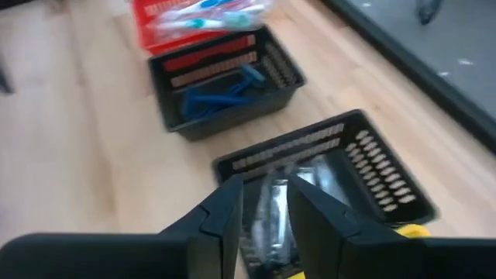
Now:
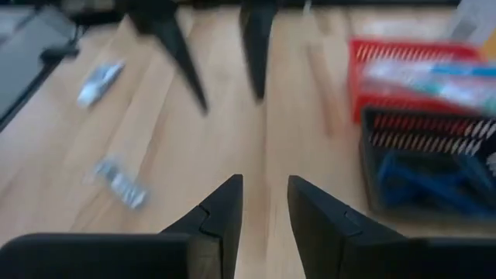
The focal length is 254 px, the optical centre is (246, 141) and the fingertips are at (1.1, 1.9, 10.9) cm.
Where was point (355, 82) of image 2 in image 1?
[150, 38]
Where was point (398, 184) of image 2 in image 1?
[200, 108]
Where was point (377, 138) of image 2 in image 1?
[177, 79]
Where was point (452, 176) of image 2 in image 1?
[240, 85]
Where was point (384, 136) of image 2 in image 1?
[179, 76]
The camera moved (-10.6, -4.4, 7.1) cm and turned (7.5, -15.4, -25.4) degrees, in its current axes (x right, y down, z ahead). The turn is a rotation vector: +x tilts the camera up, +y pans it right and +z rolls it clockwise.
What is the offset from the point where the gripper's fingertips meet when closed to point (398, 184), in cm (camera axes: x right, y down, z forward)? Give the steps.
Same point in image 1: (200, 108)
Lens distortion: small
With the camera's turn undone = (200, 108) rotated by (-7.5, 15.4, 25.4) degrees = (278, 139)
Disparity in x = 278 - 398 = -120 px
Pixels from centre = 278 - 246 = 32 px
Depth = (focal length × move right - pixels from centre × move ahead) / disparity = (254 × (-10.6) - 32 × 7.1) / (-120) = (-2692.4 - 227.2) / (-120) = -2919.6 / (-120) = 24.3 cm
Right of the camera ≈ 14.8 cm
Down from the camera ≈ 4.1 cm
Offset = (right, down, depth) - fingertips = (14.8, 4.1, 24.3) - (1.1, 1.9, 10.9) = (13.7, 2.2, 13.4) cm
If I closed now, would that point be between the fingertips? no
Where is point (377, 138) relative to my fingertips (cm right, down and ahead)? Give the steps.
Same point in image 1: (177, 79)
Lens distortion: small
With the camera's turn undone = (177, 79) rotated by (-7.5, 15.4, 25.4) degrees = (270, 106)
Disparity in x = 270 - 377 = -107 px
Pixels from centre = 270 - 246 = 24 px
Depth = (focal length × move right - pixels from centre × move ahead) / disparity = (254 × (-10.6) - 24 × 7.1) / (-107) = (-2692.4 - 170.4) / (-107) = -2862.8 / (-107) = 26.8 cm
Right of the camera ≈ 14.1 cm
Down from the camera ≈ -0.4 cm
Offset = (right, down, depth) - fingertips = (14.1, -0.4, 26.8) - (1.1, 1.9, 10.9) = (13.0, -2.3, 15.9) cm
If I closed now, would that point be between the fingertips? no
